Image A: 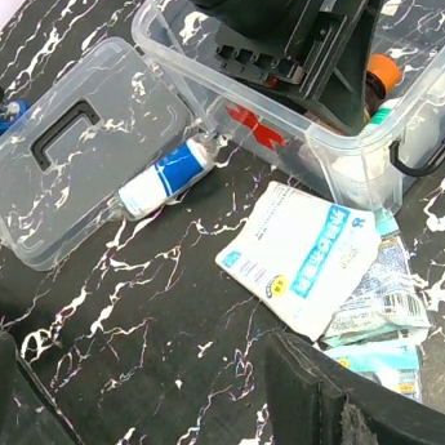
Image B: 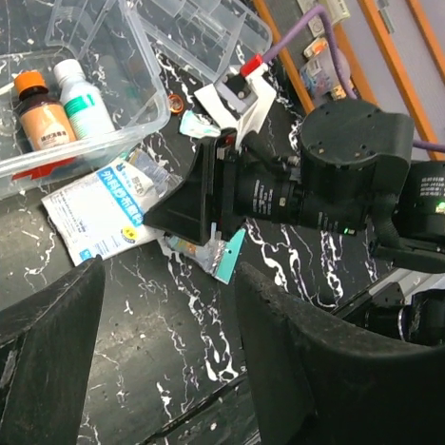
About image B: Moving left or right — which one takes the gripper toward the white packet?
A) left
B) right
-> A)
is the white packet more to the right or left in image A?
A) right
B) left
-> A)
